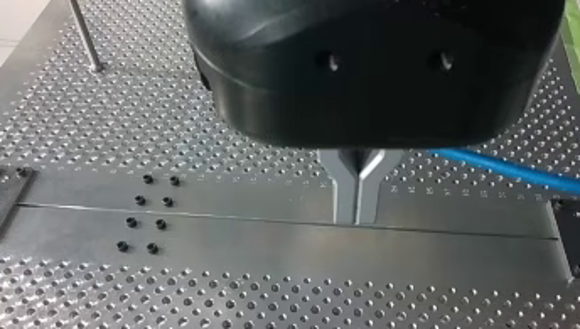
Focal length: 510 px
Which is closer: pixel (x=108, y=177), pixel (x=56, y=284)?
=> Going with pixel (x=56, y=284).
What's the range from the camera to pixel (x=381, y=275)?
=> 49.5 cm from the camera.
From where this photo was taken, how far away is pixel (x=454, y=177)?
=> 57.9 cm from the camera.
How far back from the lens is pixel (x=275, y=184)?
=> 57.8 cm from the camera.
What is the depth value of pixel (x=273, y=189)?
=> Estimated at 57.3 cm.
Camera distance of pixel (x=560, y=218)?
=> Somewhere near 53.2 cm.
